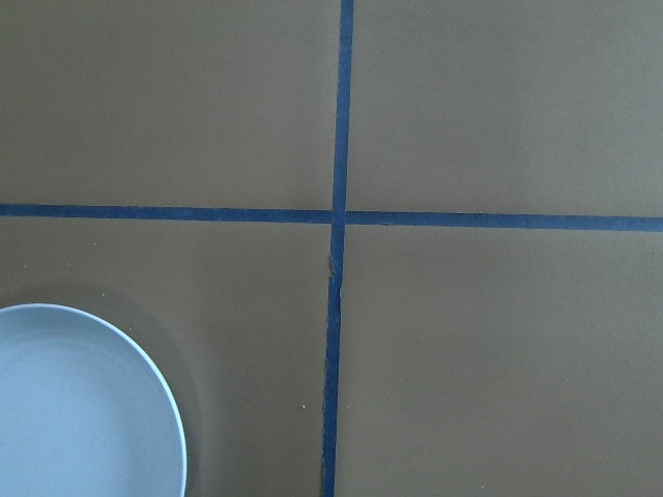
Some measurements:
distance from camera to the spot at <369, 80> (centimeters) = 36.9
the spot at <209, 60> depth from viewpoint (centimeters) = 38.2
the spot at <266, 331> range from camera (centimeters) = 36.2
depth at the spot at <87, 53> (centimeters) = 39.3
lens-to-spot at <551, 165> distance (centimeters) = 35.1
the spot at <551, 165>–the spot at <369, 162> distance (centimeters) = 13.3
